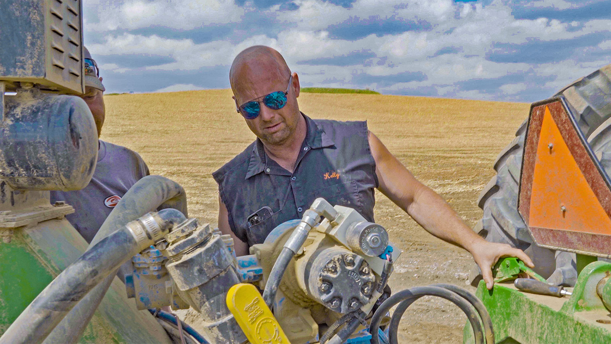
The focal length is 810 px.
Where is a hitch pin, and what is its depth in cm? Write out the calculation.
Position in the image: (540, 288)
Edge pixels: (513, 282), (571, 294)
Size in pixels = sqrt((571 - 513)^2 + (294 - 282)^2) = 59 px
Actual size: about 13.1 cm
Depth = focal length * actual size / size in pixels = 810 * 13.1 / 59 = 179.8 cm
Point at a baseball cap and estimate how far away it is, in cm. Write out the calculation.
Position in the image: (91, 72)
Edge pixels: (84, 46), (99, 90)
Size in pixels = sqrt((99 - 84)^2 + (90 - 46)^2) = 46 px
Actual size: about 13.2 cm
Depth = focal length * actual size / size in pixels = 810 * 13.2 / 46 = 232.4 cm
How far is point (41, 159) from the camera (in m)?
1.446
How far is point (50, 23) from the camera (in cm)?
146.1
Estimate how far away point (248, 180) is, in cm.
243.0
